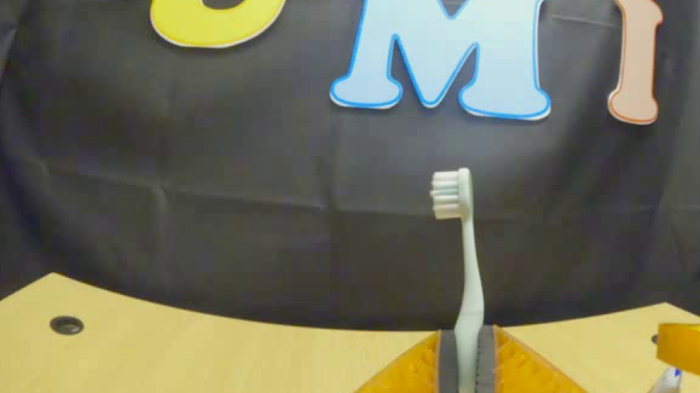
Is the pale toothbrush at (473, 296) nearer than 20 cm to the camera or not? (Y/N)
Y
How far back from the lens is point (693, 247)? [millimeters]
668 mm
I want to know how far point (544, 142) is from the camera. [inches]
25.6 in
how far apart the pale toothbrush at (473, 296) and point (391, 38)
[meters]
0.620 m
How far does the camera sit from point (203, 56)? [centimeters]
64.5 cm
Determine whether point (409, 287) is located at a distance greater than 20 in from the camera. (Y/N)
Y
